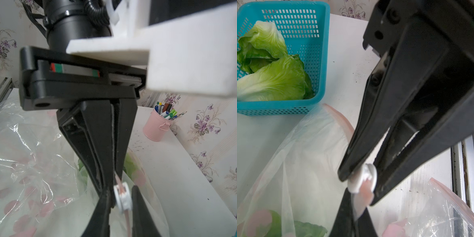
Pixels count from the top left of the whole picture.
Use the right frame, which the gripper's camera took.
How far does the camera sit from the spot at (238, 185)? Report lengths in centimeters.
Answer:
29.4 cm.
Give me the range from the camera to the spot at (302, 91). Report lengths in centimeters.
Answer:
31.5 cm.
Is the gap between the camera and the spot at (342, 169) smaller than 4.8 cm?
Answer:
No.
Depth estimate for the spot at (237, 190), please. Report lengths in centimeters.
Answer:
29.0 cm.
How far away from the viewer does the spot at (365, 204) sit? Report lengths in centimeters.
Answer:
7.4 cm.
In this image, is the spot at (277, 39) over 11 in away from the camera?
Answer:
Yes.
